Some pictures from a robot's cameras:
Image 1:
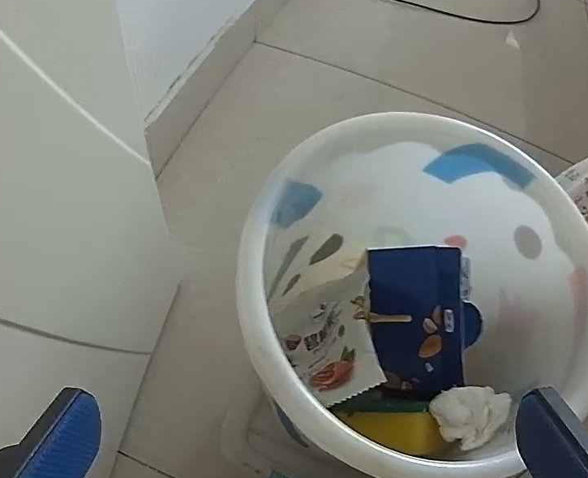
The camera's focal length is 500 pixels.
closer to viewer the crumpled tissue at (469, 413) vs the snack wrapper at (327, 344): The crumpled tissue.
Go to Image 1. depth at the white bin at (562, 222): 24.2 cm.
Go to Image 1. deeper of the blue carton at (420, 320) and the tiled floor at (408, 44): The tiled floor.
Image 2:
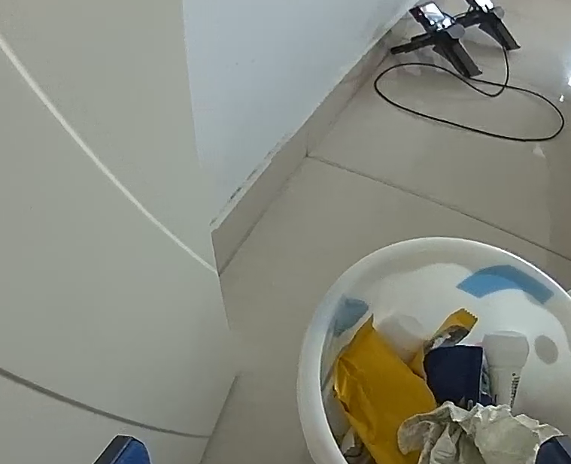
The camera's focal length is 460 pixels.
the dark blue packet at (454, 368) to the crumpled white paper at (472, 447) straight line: 6.1 cm.
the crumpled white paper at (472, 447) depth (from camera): 21.5 cm.
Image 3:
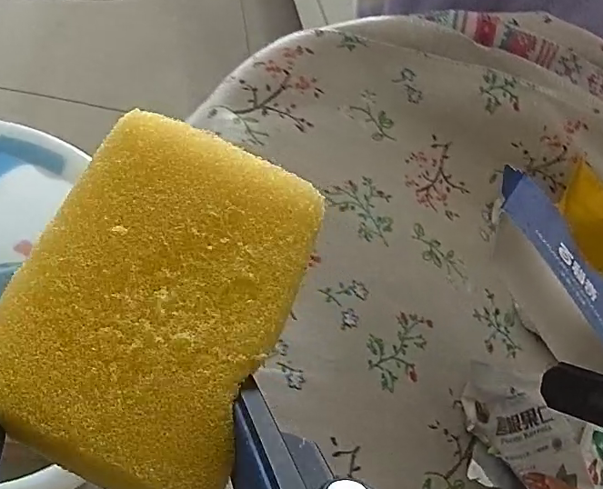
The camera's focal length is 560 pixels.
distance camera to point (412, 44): 33.6 cm.
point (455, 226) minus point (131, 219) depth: 23.5 cm.
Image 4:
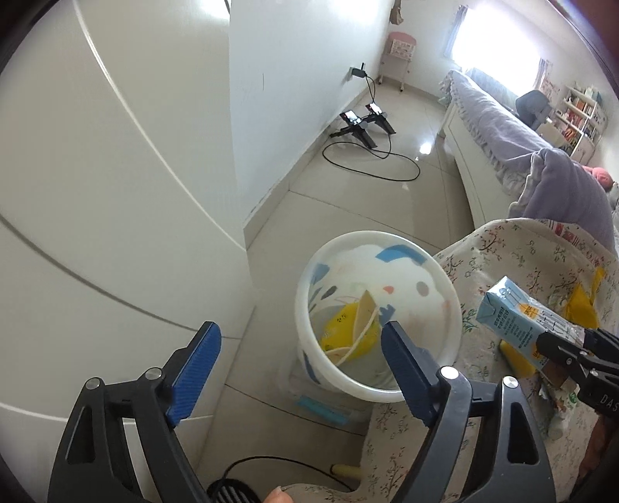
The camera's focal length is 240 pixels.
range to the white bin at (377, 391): 17.0 cm.
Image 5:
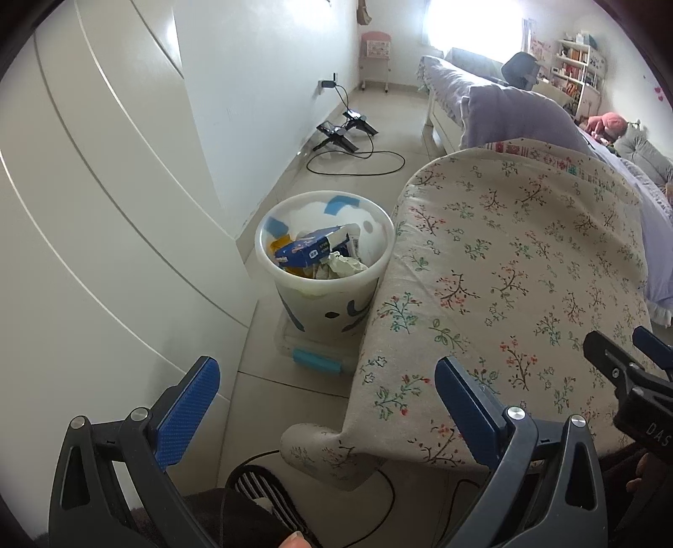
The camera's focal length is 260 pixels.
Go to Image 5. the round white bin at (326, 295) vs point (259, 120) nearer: The round white bin at (326, 295).
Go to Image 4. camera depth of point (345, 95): 97.7 cm.
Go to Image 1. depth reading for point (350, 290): 30.3 cm.
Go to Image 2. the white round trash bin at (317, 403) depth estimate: 20.3 cm.
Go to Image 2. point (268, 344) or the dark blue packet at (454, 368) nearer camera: The dark blue packet at (454, 368).
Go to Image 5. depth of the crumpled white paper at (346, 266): 31.3 cm.
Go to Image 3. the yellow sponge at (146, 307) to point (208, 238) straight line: 1.9 cm.
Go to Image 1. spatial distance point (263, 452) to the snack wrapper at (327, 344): 10.7 cm.
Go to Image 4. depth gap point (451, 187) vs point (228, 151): 72.8 cm.
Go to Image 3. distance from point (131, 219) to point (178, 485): 5.4 cm.
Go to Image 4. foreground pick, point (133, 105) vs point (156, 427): Point (156, 427).
